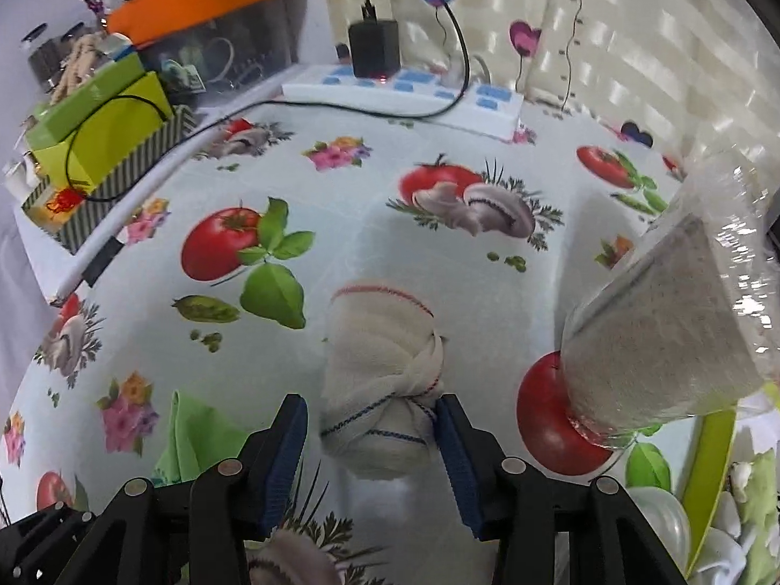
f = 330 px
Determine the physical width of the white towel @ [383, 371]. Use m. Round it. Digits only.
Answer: 0.04
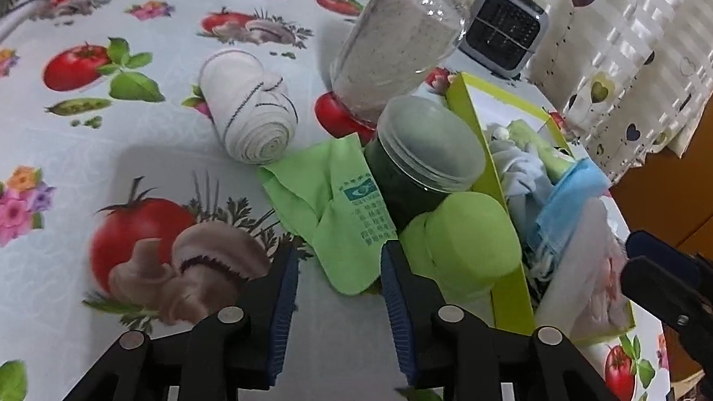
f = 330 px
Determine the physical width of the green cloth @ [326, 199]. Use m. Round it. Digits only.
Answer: 0.05
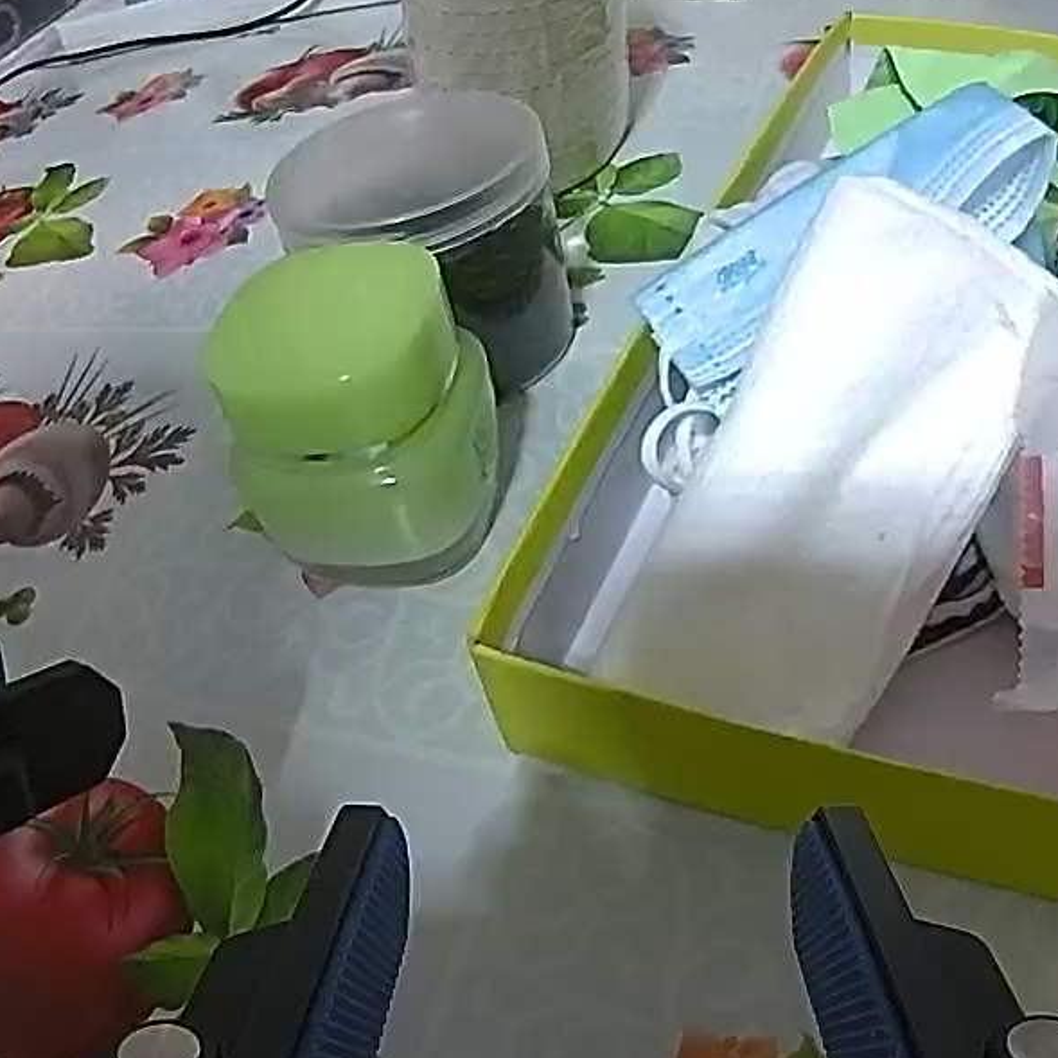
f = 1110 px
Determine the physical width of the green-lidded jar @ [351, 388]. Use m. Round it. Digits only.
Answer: 0.06
